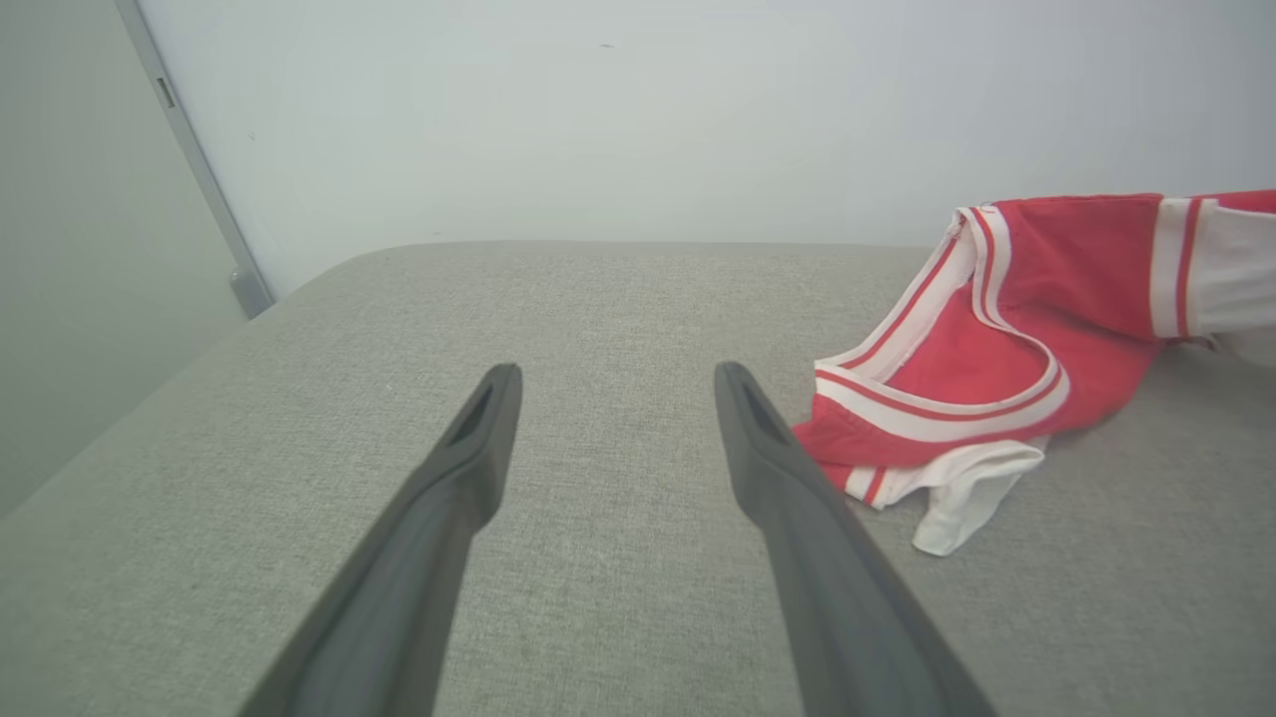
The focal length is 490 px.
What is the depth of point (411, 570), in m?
0.061
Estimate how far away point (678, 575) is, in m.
0.194
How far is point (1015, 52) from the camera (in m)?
0.506
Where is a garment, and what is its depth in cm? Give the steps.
Pixel: (1007, 340)
Edges: (973, 206), (1098, 420)
Span in pixels = √((1098 − 973)² + (420 − 206)²) = 248 px
Actual span ≈ 12.0 cm
Depth = focal length × actual span ÷ span in pixels = 490 × 12.0 ÷ 248 = 23.7 cm
